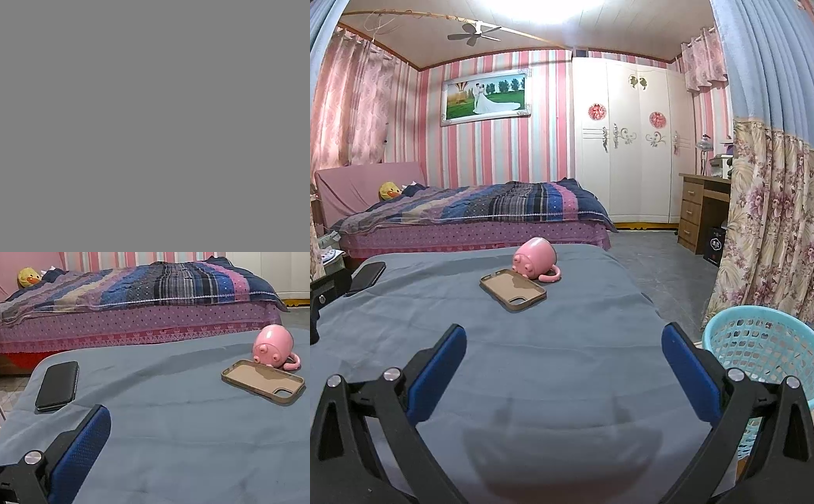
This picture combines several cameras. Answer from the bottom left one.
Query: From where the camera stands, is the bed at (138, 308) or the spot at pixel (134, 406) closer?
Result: the spot at pixel (134, 406)
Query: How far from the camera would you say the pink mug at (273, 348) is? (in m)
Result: 0.418 m
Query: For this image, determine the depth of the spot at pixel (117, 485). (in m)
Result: 0.280 m
